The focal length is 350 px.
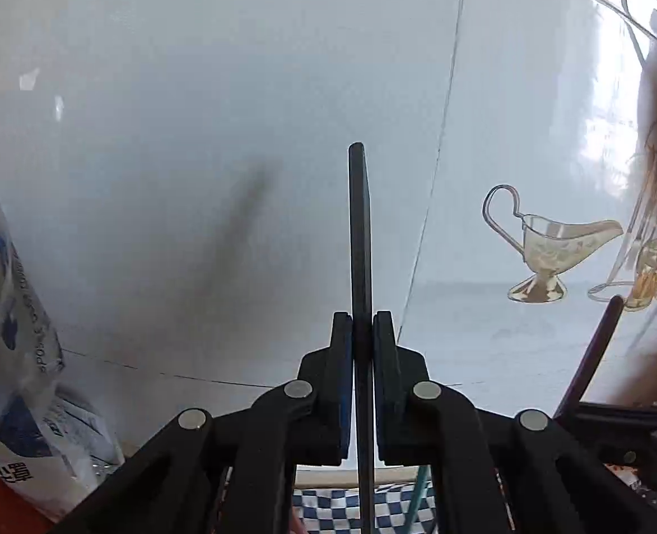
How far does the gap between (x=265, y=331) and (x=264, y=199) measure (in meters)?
0.084

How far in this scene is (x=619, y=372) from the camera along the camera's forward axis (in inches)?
11.01

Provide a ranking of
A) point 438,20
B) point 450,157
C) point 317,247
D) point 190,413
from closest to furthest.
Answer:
point 190,413 < point 438,20 < point 450,157 < point 317,247

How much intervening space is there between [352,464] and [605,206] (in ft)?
1.009

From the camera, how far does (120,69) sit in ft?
0.422

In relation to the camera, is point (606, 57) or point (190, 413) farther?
point (606, 57)

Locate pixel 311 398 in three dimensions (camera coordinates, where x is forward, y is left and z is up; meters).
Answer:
(0.080, 0.005, -0.032)

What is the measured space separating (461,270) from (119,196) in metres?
0.201

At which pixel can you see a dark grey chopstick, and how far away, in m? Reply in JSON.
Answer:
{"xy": [360, 232], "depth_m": 0.123}

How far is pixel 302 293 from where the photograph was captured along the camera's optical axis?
0.640ft

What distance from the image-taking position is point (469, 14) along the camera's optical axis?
12.4cm

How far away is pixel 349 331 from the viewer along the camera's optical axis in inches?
4.33

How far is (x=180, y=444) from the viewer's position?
64 mm

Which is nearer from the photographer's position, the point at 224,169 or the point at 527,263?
the point at 224,169

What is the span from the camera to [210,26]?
0.124m

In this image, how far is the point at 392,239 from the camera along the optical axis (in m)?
0.182

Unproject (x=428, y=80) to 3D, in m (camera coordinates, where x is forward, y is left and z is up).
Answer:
(0.141, -0.046, 0.088)

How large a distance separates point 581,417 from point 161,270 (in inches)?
8.53
